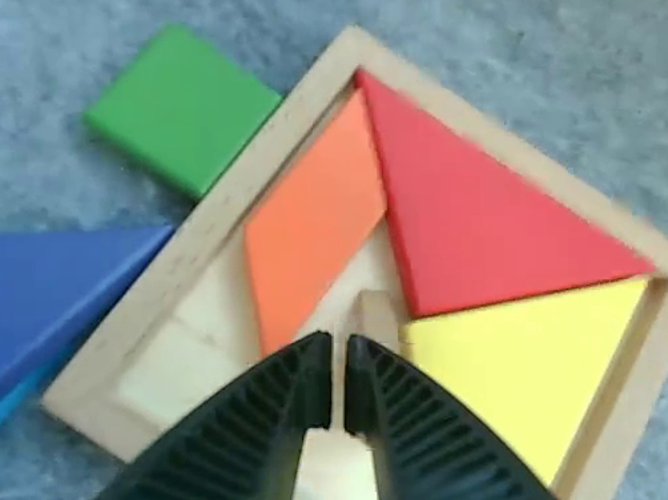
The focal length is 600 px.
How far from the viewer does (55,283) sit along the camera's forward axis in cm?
13.3

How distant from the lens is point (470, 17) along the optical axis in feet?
0.585

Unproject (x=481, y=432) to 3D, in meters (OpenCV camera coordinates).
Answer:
(0.023, 0.029, 0.094)

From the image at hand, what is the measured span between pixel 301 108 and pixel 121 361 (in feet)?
0.243

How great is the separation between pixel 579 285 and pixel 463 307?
1.29 inches

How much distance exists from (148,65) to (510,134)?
0.095 metres

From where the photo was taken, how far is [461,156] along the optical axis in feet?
0.514

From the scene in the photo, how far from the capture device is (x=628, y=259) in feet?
0.513

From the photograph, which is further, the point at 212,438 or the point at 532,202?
the point at 532,202

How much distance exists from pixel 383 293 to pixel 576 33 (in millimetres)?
105

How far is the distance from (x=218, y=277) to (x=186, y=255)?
0.010m

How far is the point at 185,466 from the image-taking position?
88mm

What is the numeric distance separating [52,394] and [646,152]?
17.1 cm

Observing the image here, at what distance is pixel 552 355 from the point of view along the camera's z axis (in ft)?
0.486

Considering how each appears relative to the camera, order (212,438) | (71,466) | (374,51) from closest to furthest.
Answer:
(212,438) → (71,466) → (374,51)

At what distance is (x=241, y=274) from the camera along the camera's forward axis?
14.8 centimetres

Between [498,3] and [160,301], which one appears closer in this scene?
[160,301]

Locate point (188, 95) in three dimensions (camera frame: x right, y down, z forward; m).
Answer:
(-0.036, -0.038, 0.150)

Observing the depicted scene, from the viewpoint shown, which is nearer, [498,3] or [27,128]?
[27,128]

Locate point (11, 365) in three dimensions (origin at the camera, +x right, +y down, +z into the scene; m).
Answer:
(-0.063, 0.023, 0.123)

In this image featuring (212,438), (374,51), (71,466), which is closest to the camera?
(212,438)

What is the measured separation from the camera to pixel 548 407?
5.71 inches

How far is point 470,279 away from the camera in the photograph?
14.9 centimetres
